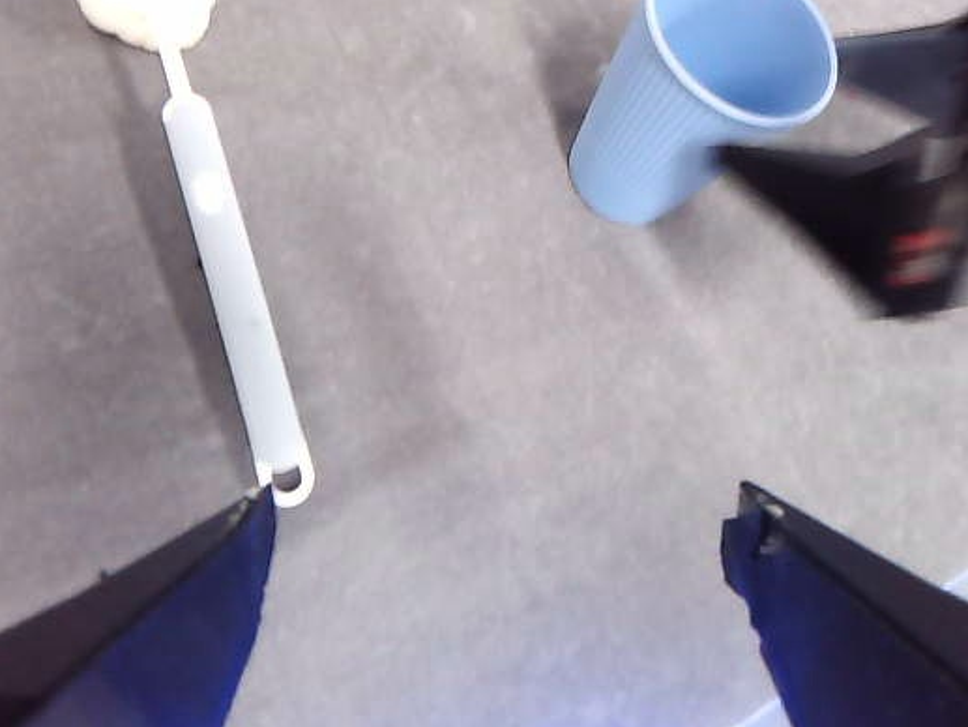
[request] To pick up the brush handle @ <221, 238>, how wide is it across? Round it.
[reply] 2 centimeters wide.
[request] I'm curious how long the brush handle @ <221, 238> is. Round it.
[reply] That's around 17 centimeters.
